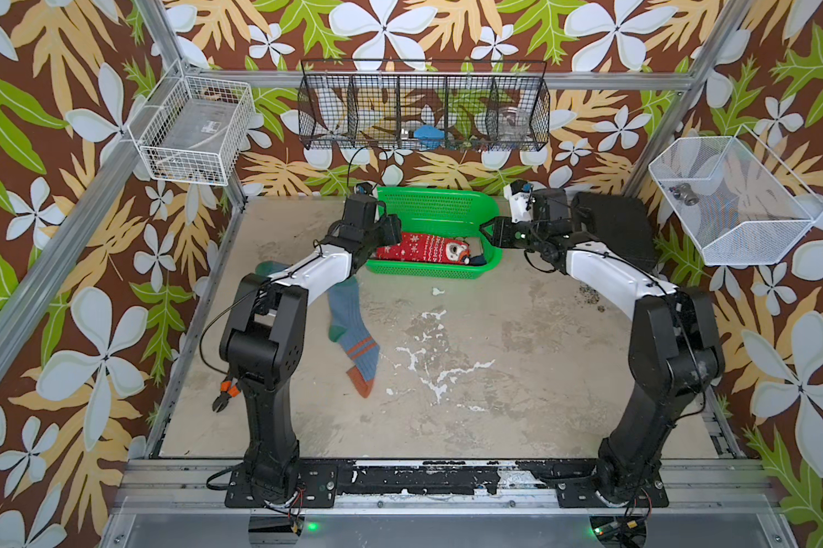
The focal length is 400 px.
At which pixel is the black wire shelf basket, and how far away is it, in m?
(352, 104), 0.988 m
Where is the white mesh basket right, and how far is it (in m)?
(737, 203), 0.831 m
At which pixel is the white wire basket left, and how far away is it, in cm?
(190, 130), 86.2 cm
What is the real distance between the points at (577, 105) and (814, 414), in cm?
76.5
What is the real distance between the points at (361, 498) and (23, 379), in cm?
56.2
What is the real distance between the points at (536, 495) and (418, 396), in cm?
28.3
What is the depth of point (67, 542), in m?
0.629
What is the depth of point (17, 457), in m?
0.555
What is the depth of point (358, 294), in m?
1.019
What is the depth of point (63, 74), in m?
0.635
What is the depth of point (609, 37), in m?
0.891
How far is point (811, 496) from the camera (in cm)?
67.7
